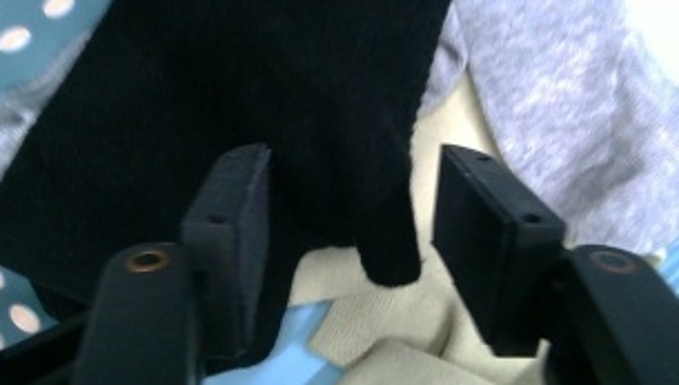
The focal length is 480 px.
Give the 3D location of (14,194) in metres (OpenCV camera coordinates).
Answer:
(-0.071, 0.000, 0.102)

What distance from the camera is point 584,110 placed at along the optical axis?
0.461ft

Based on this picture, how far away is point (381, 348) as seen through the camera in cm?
14.7

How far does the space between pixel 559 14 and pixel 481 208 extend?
0.087m

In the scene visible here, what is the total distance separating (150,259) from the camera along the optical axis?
0.074 metres

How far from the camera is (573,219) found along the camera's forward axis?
13.6 centimetres

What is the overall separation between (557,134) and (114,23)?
0.121 meters

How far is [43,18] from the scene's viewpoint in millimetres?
125

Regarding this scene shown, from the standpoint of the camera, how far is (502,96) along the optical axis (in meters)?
0.146

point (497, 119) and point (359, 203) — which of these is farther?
point (497, 119)

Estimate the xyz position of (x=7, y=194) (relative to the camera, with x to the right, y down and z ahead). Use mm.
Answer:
(-72, 0, 102)

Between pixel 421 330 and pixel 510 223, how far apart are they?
3.24 inches

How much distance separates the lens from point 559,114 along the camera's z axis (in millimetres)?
142

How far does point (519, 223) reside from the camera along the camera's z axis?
0.076 meters

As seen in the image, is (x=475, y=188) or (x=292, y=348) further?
(x=292, y=348)

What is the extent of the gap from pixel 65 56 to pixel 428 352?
0.141 m

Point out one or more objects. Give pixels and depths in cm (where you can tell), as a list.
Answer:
- grey sock [564,119]: 14.2 cm
- black sock [274,61]

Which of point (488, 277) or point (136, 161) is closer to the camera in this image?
point (488, 277)
